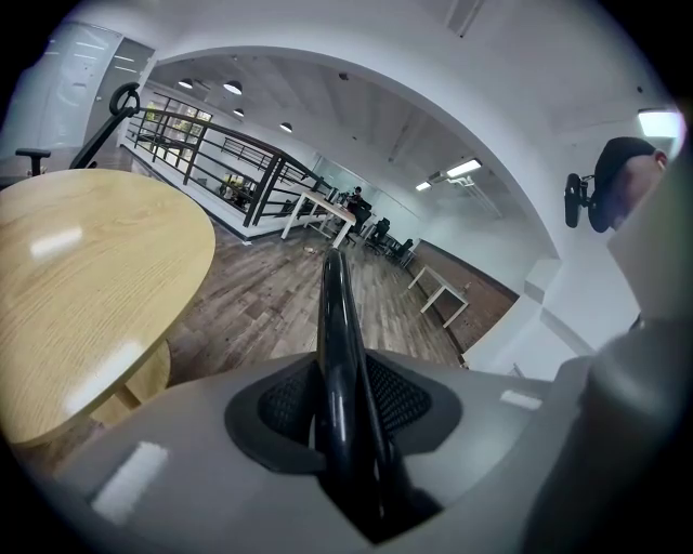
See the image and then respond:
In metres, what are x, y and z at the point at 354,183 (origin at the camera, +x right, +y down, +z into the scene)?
(0.483, -3.329, 5.618)

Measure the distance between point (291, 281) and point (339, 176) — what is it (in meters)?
5.49

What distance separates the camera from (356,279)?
8.244 ft

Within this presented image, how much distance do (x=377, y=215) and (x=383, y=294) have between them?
4.15 m

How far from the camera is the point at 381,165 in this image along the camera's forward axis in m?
5.27

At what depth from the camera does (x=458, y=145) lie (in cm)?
267.3

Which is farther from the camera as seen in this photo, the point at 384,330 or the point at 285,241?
the point at 285,241

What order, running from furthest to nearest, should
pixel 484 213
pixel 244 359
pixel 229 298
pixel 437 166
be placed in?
pixel 437 166, pixel 484 213, pixel 229 298, pixel 244 359

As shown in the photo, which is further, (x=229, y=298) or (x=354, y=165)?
(x=354, y=165)

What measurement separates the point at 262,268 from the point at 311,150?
597.6 centimetres

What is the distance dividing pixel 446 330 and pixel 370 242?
12.118 ft

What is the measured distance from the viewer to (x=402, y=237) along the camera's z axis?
19.565ft

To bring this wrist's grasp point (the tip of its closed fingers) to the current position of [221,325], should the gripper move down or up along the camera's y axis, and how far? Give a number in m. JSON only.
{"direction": "down", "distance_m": 0.249}

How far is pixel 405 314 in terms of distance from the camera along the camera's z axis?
249.1cm

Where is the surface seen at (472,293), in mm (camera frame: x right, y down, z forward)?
(2709, 441, 2831)

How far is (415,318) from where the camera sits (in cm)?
257.4

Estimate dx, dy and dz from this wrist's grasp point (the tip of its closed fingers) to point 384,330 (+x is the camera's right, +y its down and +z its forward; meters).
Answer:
(0.478, 0.600, 1.629)

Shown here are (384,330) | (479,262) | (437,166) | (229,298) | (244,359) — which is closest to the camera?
(244,359)

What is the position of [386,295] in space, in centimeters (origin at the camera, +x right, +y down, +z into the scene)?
(74.5, 39.4, 266.7)

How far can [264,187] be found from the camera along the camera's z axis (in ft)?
4.89

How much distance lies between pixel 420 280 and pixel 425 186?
313.6 centimetres

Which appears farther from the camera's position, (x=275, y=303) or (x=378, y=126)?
(x=378, y=126)

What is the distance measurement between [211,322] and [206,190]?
198.6cm

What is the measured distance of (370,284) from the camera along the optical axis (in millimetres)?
2727

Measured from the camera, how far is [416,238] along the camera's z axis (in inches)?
234.49

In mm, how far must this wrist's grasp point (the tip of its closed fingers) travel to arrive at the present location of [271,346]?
959

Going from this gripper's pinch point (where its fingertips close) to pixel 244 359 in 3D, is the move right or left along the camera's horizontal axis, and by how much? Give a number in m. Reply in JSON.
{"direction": "left", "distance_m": 0.517}
